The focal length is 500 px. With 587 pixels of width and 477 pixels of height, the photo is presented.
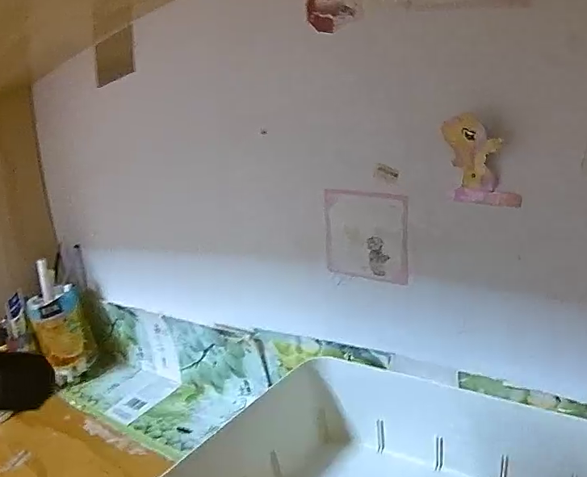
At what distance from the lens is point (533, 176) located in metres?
0.288

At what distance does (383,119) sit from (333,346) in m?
0.201

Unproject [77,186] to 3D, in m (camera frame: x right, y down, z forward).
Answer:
(-0.296, -0.089, 0.647)

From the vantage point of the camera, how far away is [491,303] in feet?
1.069

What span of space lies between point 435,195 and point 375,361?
154 mm

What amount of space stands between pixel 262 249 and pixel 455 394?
21.2 centimetres

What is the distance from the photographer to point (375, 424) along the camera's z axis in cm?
41.8

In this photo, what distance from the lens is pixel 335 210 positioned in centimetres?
39.2

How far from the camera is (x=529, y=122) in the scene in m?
0.281

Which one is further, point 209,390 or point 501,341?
point 209,390

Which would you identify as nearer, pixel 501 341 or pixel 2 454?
pixel 501 341

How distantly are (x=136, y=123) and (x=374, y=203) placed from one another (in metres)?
0.301

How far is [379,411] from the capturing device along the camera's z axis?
41.0cm

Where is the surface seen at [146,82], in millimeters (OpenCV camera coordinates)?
(-158, -172, 499)

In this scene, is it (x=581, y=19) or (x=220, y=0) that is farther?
(x=220, y=0)

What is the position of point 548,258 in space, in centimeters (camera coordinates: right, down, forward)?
(16.1, 0.6, 29.2)

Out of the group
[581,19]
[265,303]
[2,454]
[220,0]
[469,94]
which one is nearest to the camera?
[581,19]

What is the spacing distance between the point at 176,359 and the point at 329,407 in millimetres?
241

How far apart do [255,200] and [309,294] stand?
97 millimetres

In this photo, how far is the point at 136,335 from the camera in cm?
64.7

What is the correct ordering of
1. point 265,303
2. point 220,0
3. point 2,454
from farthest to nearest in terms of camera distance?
1. point 2,454
2. point 265,303
3. point 220,0

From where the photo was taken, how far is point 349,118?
0.364 m

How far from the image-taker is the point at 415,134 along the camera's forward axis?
33.4cm
